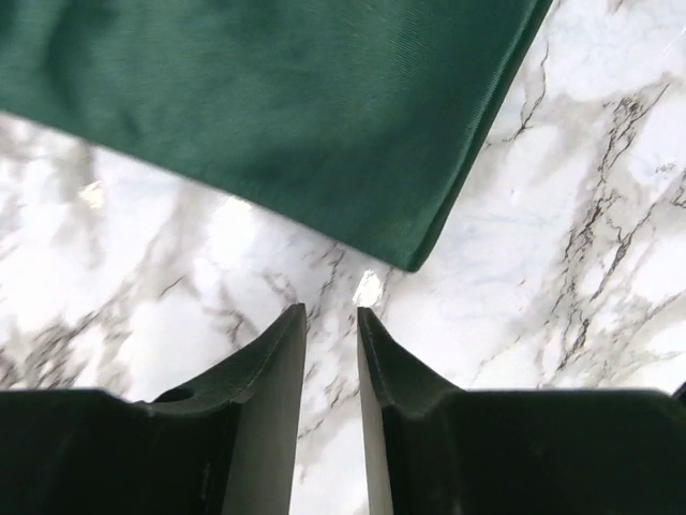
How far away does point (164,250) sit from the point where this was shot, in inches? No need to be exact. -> Roughly 7 inches.
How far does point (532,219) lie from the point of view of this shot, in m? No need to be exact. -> Roughly 0.17 meters.
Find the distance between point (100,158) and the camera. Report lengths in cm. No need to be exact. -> Roughly 16 centimeters.
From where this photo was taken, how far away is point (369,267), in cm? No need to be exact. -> Roughly 18 centimeters.
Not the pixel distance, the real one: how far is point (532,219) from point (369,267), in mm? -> Roughly 70 millimeters.
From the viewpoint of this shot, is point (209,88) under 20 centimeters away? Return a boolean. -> True
